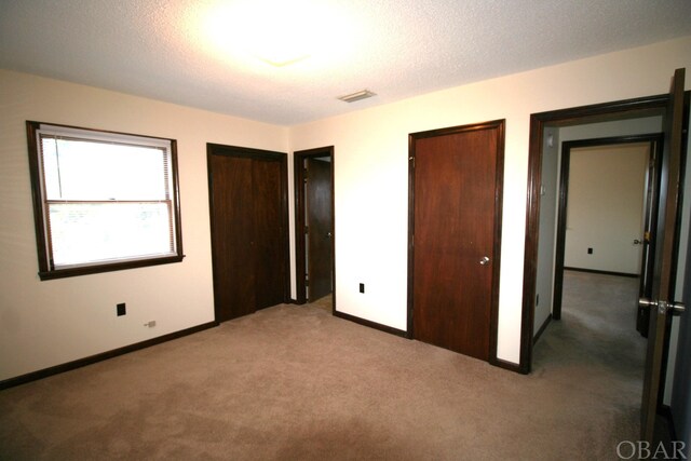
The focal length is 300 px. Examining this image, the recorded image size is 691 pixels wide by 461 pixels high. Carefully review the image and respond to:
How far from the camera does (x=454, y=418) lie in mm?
2051

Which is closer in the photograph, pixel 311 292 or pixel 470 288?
pixel 470 288

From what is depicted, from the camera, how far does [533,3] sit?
1572 millimetres

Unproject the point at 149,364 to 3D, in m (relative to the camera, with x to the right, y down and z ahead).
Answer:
(-1.80, 1.23, 2.75)

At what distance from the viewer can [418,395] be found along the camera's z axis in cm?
229

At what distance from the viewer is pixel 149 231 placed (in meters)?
3.12

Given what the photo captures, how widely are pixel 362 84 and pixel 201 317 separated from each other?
3.07 meters

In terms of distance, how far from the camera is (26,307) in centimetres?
245

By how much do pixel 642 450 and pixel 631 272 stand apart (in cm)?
606

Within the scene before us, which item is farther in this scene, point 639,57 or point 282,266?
point 282,266

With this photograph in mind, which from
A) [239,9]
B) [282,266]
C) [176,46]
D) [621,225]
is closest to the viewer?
[239,9]

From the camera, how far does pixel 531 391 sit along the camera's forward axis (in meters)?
2.32

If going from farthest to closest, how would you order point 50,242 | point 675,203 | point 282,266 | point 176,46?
point 282,266
point 50,242
point 176,46
point 675,203

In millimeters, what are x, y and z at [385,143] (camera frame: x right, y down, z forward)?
(443, -957, 3279)

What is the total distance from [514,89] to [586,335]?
2.77 m

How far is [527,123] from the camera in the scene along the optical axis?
2.44m

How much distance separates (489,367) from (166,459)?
2499mm

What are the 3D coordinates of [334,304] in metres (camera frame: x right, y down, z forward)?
(-0.15, 0.98, 3.94)

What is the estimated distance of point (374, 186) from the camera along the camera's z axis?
3420mm

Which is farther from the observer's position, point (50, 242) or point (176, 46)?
point (50, 242)

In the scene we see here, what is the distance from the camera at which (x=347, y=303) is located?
3.82 m

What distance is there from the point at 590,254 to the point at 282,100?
677 centimetres

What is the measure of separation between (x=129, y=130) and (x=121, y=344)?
2.09 meters
